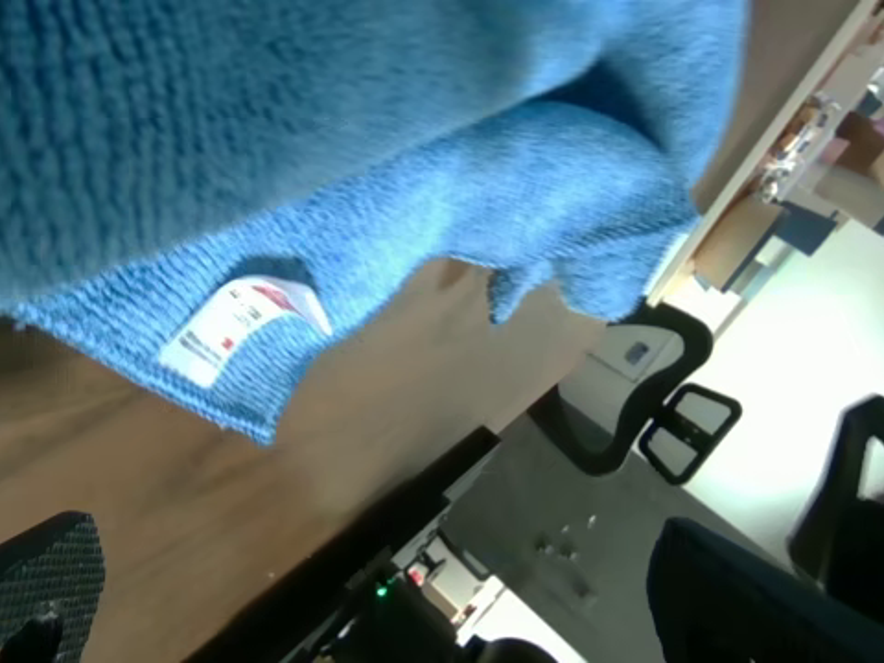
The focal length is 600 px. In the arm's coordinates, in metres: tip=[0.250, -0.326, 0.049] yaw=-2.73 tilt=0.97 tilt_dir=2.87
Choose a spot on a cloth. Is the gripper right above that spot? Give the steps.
Cloth: pixel (100, 153)
Spot straight below the gripper: (153, 349)
Error right in the image ≈ 0.000 m
Error up in the image ≈ 0.060 m
Image right, in the arm's axes = (cos(yaw), sin(yaw)) = (cos(-2.73), sin(-2.73)) = (-0.916, -0.400)
Image up, in the arm's axes = (-sin(yaw), cos(yaw)) = (0.400, -0.916)
Move = error right × image right + error up × image up = 0.000 × (-0.916, -0.400) + 0.060 × (0.400, -0.916) = (0.024, -0.055) m
New position = tip + move = (0.250, -0.326) + (0.024, -0.055) = (0.274, -0.381) m
Length of the move = √(0.024² + (-0.055)²) = 0.060 m
Lined up (within 0.02 m)? 0.060 ≥ 0.02, so no
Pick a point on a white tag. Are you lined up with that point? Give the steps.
White tag: pixel (251, 301)
Spot straight below the gripper: (153, 349)
Error right in the image ≈ 0.023 m
Error up in the image ≈ -0.007 m (measured in the arm's xy plane; from this camera angle, the point appears above the landing spot)
Image right, in the arm's axes = (cos(yaw), sin(yaw)) = (cos(-2.73), sin(-2.73)) = (-0.916, -0.400)
Image up, in the arm's axes = (-sin(yaw), cos(yaw)) = (0.400, -0.916)
Move = error right × image right + error up × image up = 0.023 × (-0.916, -0.400) + (-0.007) × (0.400, -0.916) = (-0.024, -0.003) m
New position = tip + move = (0.250, -0.326) + (-0.024, -0.003) = (0.226, -0.329) m
Length of the move = √((-0.024)² + (-0.003)²) = 0.024 m
Lined up (within 0.02 m)? 0.024 ≥ 0.02, so no
